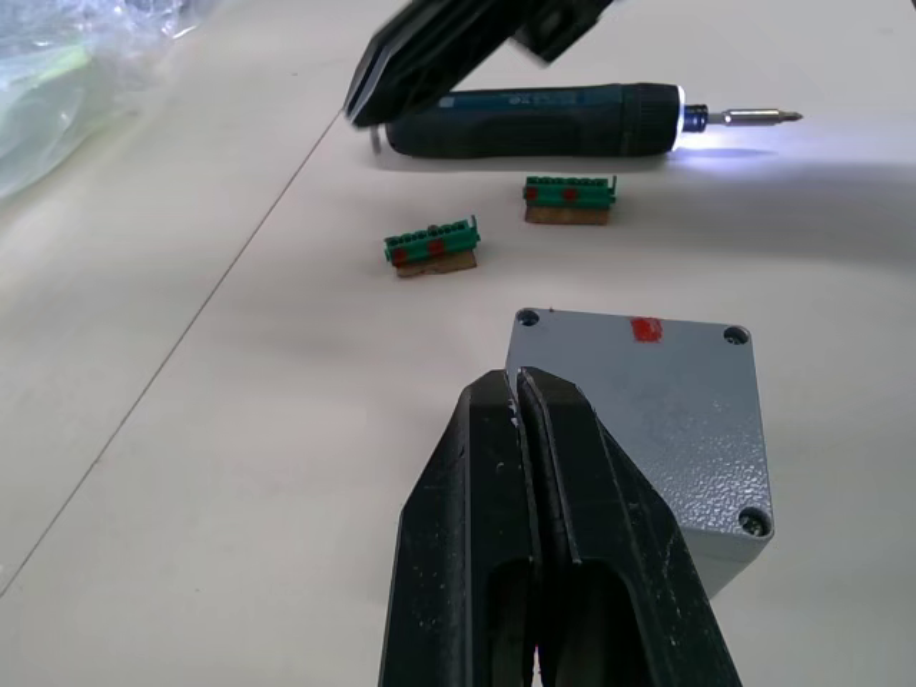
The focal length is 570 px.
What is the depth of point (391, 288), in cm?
29.3
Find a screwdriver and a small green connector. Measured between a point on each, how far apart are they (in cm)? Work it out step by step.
Screwdriver: at (616, 120), depth ≈ 31.5 cm
Small green connector: at (434, 242), depth ≈ 29.0 cm
Offset in the image plane ≈ 12.4 cm
Depth offset = 31.5 - 29.0 = 2.5 cm
Total distance = sqrt(offset in the image plane^2 + depth offset^2) = sqrt(12.4^2 + 2.5^2) = 12.6 cm
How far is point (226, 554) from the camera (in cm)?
21.4
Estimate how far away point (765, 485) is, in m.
0.15
